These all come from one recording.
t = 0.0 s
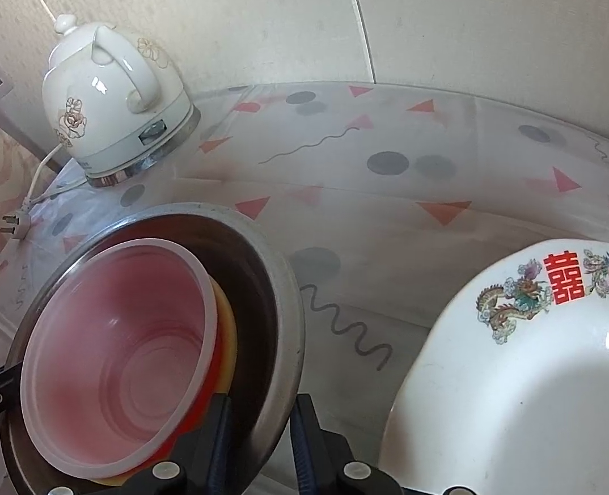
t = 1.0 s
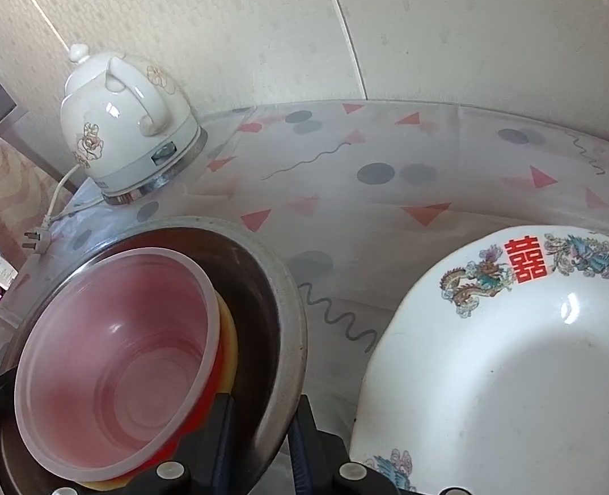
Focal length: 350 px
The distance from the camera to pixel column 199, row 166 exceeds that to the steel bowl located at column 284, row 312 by 23.9 centimetres.
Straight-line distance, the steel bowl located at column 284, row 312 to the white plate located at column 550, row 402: 13.0 centimetres.
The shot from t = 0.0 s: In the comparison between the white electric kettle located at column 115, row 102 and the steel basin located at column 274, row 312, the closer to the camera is the steel basin.
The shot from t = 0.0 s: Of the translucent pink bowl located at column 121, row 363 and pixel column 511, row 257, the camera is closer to pixel column 511, row 257.
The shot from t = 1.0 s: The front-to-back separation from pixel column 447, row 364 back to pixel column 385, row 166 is 15.1 centimetres.
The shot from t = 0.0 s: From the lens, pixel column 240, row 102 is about 36.7 centimetres away.
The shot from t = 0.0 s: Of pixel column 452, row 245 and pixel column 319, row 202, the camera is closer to pixel column 452, row 245.
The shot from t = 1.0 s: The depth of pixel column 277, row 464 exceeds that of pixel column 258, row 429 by 5.0 centimetres.
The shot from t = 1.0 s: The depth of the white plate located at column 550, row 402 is 12.0 centimetres.
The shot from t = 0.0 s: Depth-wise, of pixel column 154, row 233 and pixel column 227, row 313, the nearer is pixel column 227, row 313.
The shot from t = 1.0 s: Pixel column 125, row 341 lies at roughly 16.6 centimetres from the camera.
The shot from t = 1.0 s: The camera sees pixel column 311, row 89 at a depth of 39.3 centimetres.
